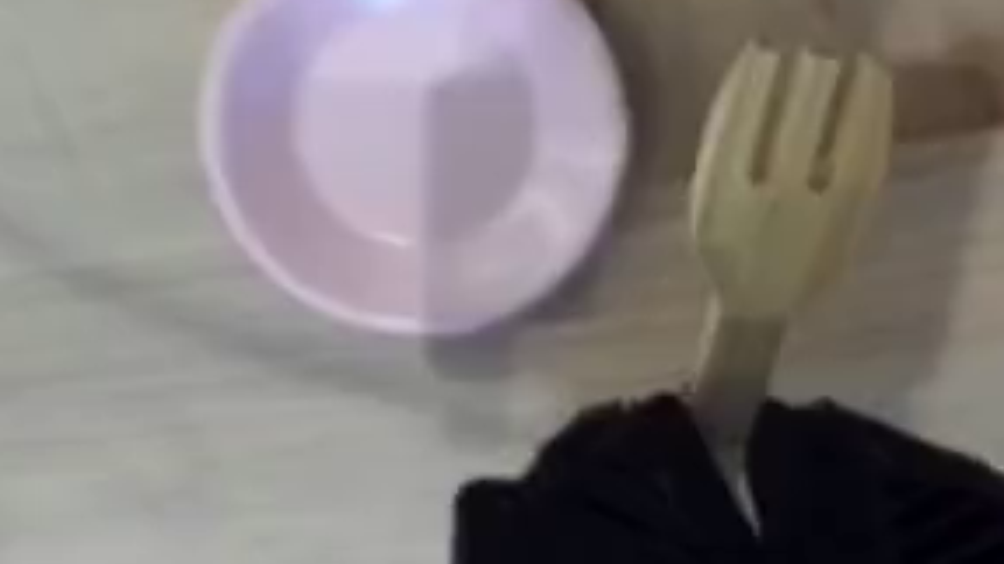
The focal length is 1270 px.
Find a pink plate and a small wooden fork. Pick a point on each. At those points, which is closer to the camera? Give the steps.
Pink plate: at (414, 127), depth ≈ 24.2 cm
Small wooden fork: at (792, 159), depth ≈ 19.0 cm
Compare the depths: 19.0 < 24.2
Closer to the camera: small wooden fork
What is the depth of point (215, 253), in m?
0.263
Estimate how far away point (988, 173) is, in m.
0.250
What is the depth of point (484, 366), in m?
0.274
